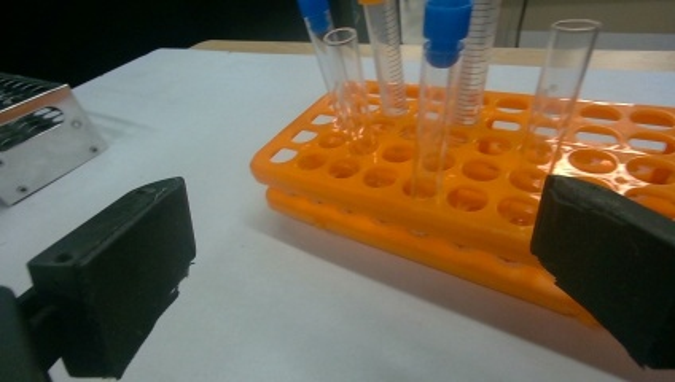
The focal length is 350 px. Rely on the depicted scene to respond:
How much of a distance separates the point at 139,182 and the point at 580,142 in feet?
1.09

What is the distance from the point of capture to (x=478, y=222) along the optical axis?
148 millimetres

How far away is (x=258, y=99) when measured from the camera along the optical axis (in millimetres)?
403

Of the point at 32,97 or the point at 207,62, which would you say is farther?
the point at 207,62

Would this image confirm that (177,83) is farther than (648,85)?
Yes

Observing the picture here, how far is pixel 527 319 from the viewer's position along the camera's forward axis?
160mm

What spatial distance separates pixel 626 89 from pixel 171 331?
382 mm

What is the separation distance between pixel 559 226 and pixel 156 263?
8.7 centimetres

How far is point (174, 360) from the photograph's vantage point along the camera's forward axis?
17.5cm

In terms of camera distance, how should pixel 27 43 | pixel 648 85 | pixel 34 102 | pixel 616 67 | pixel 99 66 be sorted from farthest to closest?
pixel 99 66, pixel 27 43, pixel 616 67, pixel 34 102, pixel 648 85

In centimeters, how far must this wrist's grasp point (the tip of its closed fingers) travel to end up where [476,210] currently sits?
7.1

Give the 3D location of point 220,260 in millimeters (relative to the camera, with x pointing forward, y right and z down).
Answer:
(222, -74, 44)

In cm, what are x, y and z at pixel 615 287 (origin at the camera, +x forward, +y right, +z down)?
(6.8, 5.5, 1.9)

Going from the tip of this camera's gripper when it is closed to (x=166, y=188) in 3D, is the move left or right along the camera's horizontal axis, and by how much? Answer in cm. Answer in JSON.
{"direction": "left", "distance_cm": 4.6}

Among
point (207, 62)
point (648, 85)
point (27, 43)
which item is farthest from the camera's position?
point (27, 43)

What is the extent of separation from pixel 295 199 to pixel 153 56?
578mm

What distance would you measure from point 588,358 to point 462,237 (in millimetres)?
71

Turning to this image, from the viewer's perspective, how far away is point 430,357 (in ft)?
0.51

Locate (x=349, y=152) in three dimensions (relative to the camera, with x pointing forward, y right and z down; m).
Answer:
(0.202, 0.008, -0.023)

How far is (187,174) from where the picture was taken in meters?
0.31

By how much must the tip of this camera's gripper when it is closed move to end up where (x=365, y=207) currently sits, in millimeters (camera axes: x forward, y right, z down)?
(64, 6, 0)

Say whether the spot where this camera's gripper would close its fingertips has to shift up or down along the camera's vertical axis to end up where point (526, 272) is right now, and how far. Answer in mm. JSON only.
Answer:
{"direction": "down", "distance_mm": 26}

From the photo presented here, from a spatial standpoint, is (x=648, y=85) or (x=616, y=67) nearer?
(x=648, y=85)

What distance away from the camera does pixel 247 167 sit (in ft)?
0.98

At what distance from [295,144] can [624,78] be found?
29.7cm

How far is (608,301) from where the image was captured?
0.07 metres

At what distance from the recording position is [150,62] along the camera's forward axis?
60.2 cm
